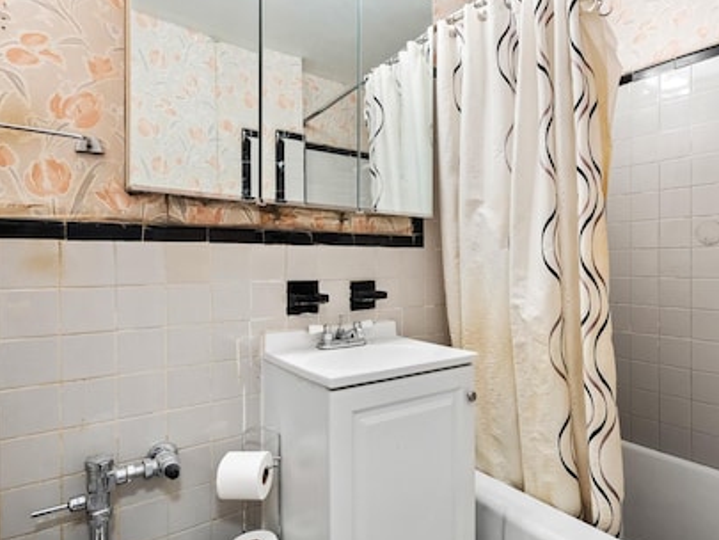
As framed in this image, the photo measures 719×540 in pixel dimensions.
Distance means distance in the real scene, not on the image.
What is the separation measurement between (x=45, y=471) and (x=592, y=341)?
127 centimetres

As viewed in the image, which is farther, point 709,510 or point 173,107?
point 709,510

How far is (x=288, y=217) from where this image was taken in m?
1.31

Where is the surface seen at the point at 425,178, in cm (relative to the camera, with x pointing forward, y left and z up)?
(156, -25, 33)

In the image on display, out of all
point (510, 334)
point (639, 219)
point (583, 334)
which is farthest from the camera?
point (639, 219)

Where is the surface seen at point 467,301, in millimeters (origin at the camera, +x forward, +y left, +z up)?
(1420, -363, -101)

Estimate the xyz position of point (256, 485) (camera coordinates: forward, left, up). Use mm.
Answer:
(1031, 218, -478)

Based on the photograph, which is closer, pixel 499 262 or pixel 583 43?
pixel 583 43

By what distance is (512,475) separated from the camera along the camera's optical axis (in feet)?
4.21

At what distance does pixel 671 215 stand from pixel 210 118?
1671 mm

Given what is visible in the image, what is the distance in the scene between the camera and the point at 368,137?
1.47 metres

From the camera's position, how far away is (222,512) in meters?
1.23

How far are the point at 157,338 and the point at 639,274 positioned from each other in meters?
1.76

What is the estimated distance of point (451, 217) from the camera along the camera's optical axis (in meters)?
1.50

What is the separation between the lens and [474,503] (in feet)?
3.79

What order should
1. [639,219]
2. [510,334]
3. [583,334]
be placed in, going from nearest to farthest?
[583,334] < [510,334] < [639,219]

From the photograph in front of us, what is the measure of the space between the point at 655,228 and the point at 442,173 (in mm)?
936

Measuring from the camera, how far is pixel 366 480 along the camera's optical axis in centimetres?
98

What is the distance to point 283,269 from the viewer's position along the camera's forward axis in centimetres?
130

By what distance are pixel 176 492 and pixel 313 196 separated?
849mm

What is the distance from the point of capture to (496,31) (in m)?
1.31

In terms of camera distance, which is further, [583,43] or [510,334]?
[510,334]

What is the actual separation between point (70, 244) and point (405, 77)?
3.70 feet
